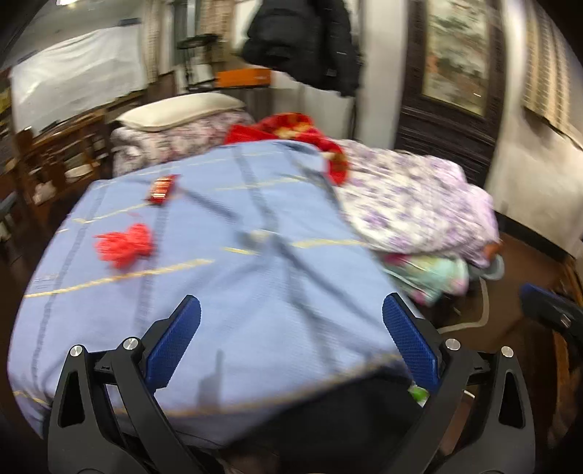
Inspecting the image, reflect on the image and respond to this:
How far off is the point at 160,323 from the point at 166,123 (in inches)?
43.63

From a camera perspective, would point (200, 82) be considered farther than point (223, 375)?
Yes

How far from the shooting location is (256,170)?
1.234 feet

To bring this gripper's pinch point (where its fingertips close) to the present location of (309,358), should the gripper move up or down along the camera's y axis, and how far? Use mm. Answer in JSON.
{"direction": "down", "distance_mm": 54}

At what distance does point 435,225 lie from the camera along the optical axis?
0.454 m

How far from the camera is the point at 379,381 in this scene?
0.442 feet

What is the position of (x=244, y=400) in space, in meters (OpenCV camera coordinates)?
(-0.031, 0.110, 0.116)

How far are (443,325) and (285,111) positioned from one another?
163.4 centimetres

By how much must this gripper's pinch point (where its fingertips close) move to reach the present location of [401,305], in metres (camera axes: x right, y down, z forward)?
(0.052, -0.001, -0.037)

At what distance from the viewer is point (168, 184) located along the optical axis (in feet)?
1.015

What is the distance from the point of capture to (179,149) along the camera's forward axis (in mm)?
919

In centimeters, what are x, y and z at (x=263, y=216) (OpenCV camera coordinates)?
(-3.1, -1.9, 24.4)

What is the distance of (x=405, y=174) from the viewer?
80.4cm

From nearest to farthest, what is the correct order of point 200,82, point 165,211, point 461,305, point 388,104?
point 165,211, point 461,305, point 388,104, point 200,82

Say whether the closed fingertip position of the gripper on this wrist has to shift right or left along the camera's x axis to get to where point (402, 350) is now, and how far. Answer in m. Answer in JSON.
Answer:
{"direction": "right", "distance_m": 0.050}

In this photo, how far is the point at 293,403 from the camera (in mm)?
119

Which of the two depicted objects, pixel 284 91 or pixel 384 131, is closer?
pixel 384 131

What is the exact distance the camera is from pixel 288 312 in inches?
6.64

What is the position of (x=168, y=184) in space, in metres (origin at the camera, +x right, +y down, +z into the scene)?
(-0.195, -0.077, 0.309)

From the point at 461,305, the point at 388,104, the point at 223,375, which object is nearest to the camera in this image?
the point at 223,375

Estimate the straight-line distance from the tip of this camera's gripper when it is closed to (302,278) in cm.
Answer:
6.7

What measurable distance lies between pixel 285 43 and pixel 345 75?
36.2 centimetres

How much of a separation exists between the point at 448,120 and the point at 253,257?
47.00 inches

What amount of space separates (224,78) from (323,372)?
66.97 inches

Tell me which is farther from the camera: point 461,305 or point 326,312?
point 461,305

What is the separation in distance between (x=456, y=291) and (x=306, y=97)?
138.8cm

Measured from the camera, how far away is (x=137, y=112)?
2.786 feet
